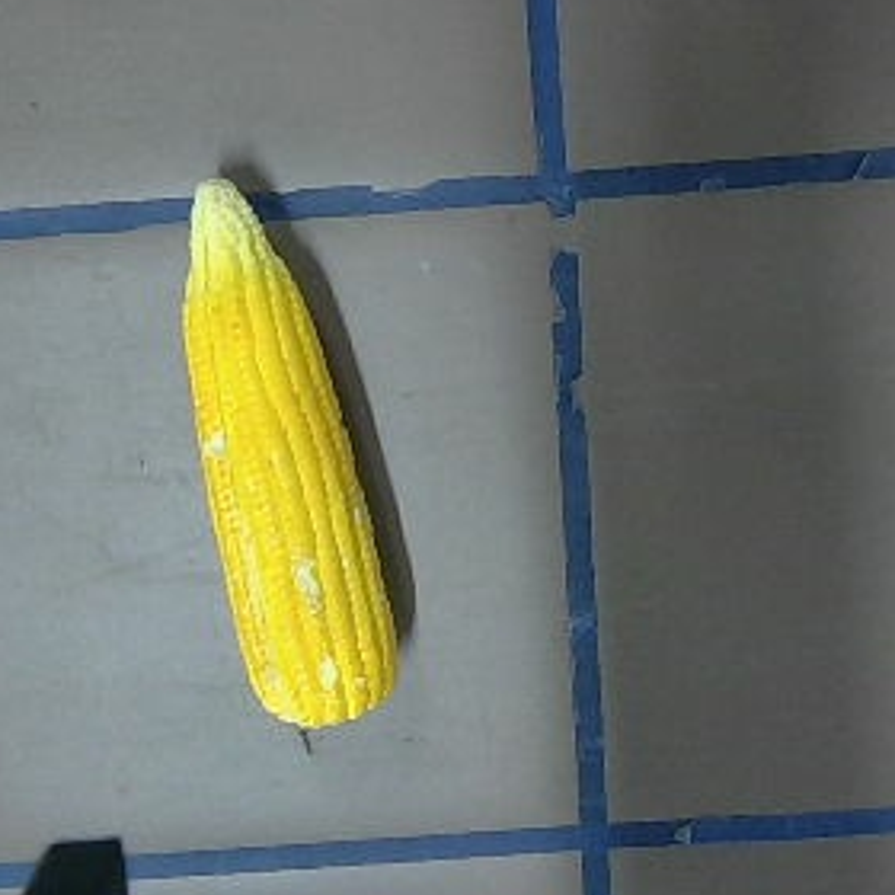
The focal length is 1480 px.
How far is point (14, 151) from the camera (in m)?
0.501
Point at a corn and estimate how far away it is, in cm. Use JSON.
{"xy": [292, 522], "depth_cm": 49.5}
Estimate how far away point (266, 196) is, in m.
0.504
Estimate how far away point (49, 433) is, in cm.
51.8
